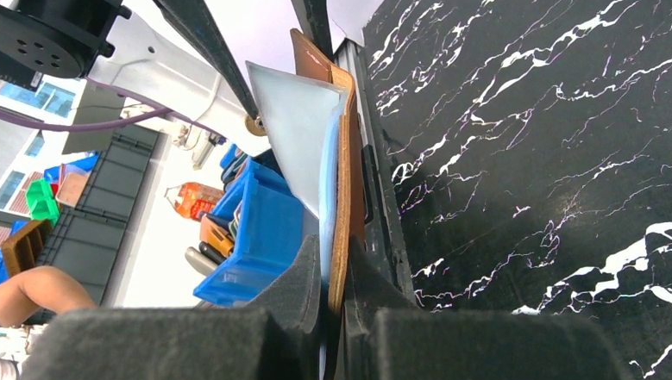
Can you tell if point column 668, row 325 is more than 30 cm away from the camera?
no

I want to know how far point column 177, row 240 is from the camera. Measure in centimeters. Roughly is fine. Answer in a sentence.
The camera is separated from point column 177, row 240 by 196 cm.

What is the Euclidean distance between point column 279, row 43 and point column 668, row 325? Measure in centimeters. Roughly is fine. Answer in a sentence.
Point column 279, row 43 and point column 668, row 325 are 70 cm apart.

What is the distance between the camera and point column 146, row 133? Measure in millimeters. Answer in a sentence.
The camera sees point column 146, row 133 at a depth of 2672 mm.

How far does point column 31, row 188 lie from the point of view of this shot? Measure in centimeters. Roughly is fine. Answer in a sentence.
The z-distance from the camera to point column 31, row 188 is 212 cm.

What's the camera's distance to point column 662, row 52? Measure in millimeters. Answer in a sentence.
From the lens, point column 662, row 52 is about 253 mm away.

